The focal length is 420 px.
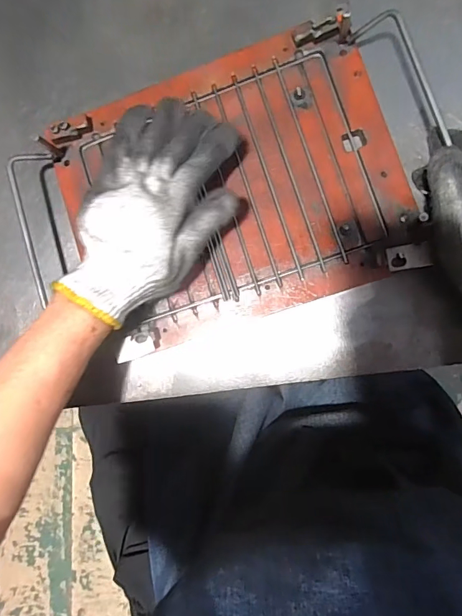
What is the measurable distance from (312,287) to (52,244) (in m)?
0.258

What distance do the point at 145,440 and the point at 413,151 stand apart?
45.0 centimetres

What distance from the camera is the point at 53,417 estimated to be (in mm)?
294

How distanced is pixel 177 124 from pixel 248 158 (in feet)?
0.232

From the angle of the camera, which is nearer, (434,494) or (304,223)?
(434,494)

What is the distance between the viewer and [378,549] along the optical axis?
0.768 ft

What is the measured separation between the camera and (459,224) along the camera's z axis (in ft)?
1.028

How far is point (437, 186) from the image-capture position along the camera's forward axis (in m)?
0.325

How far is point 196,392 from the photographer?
0.403m

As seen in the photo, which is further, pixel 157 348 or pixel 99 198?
pixel 157 348

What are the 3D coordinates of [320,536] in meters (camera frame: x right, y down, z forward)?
(0.054, 0.138, 0.256)

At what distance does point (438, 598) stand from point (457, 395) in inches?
36.21

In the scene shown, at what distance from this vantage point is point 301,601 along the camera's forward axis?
0.678 ft

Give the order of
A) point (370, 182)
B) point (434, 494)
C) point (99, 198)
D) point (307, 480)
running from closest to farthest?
1. point (434, 494)
2. point (99, 198)
3. point (370, 182)
4. point (307, 480)

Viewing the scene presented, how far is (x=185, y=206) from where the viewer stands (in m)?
0.330

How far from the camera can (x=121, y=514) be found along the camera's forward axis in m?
0.517

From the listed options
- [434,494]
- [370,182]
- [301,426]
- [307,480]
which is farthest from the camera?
[301,426]

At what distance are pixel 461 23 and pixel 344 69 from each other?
11.7cm

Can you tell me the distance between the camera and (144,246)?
12.61 inches

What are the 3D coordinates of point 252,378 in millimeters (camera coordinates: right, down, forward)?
(20, 65, 391)

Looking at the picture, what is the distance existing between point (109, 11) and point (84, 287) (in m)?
0.304

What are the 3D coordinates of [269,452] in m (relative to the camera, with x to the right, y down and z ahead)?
(0.042, 0.158, 0.463)

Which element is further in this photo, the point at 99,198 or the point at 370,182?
the point at 370,182
